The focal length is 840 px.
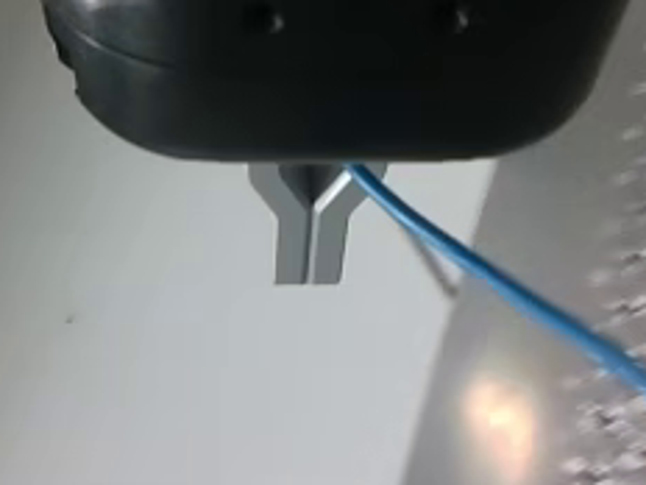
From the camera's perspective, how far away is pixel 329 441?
1.073 metres

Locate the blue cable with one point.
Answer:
(616,360)

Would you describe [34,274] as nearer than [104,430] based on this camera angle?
No

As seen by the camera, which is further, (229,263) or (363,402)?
(229,263)

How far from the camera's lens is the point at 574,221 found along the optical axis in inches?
12.78

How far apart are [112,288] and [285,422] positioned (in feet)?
1.313

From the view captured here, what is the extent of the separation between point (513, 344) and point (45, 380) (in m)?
1.148

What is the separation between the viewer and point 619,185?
1.061ft

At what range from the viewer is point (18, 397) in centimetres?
133.9

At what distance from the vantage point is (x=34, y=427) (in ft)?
4.262

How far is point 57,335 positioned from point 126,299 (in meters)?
0.145

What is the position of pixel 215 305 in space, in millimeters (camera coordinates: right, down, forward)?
(-157, 92, 1231)

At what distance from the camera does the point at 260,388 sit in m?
1.145

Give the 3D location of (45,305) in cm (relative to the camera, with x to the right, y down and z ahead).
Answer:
(-46.6, 10.6, 138.9)

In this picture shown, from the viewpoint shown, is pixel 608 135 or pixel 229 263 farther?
pixel 229 263

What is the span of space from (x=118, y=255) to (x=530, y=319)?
112.2 centimetres

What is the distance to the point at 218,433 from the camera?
45.25 inches

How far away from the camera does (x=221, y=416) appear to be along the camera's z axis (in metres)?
1.158
